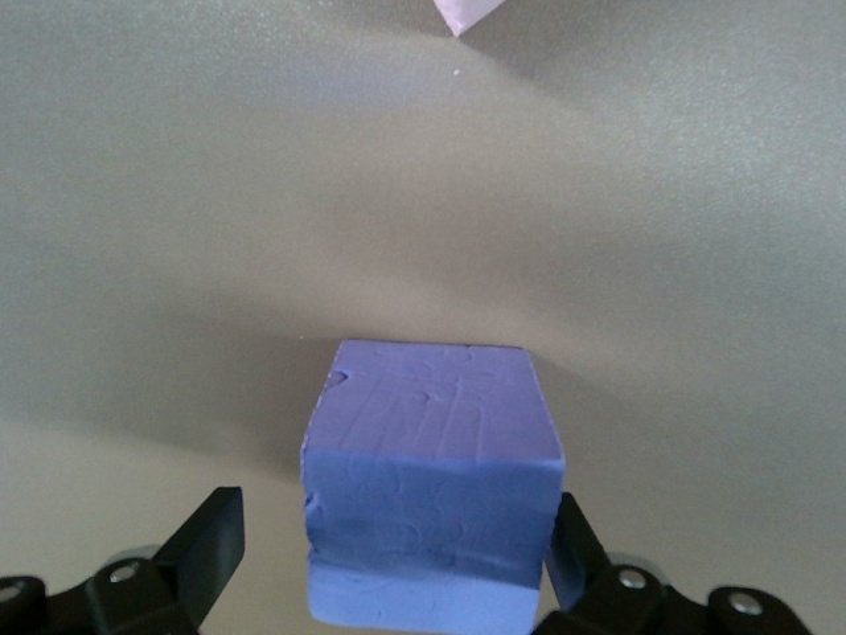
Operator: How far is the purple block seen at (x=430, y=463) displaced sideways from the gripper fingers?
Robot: My estimate is 0.4 inches right.
